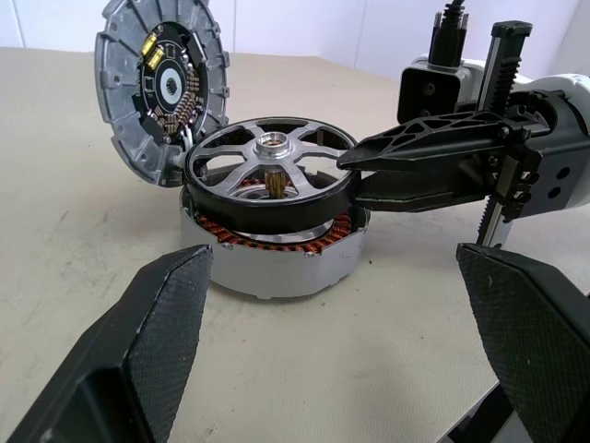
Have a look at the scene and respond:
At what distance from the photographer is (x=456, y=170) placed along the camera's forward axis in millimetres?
167

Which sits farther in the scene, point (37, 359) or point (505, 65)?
point (505, 65)

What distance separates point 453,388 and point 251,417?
76mm

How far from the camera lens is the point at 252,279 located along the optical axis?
16.0cm

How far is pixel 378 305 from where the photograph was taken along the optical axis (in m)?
0.172

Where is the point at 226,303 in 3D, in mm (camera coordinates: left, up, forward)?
(32, -35, 162)

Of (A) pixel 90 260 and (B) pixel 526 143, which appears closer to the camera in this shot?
(B) pixel 526 143

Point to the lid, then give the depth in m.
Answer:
[161,88], 0.163 m

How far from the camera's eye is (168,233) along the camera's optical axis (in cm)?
20.0

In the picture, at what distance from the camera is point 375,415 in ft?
0.410

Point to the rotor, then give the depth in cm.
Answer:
[269,166], 16.8 cm

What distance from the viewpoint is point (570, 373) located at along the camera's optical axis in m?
0.061

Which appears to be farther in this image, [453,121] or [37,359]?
[453,121]

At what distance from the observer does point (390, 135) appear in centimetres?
16.5

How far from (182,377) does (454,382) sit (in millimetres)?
109

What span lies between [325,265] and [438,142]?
0.233ft

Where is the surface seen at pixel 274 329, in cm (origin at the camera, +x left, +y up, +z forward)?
(1.0, -4.4, 15.3)

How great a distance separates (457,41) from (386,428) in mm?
192

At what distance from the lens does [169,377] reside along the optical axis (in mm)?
70
